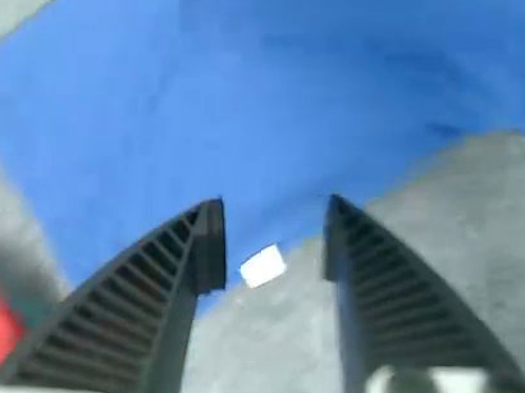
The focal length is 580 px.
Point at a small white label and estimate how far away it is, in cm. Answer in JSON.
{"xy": [261, 264], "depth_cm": 25.2}
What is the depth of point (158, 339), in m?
0.089
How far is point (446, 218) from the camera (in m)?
0.240
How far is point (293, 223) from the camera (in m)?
0.249
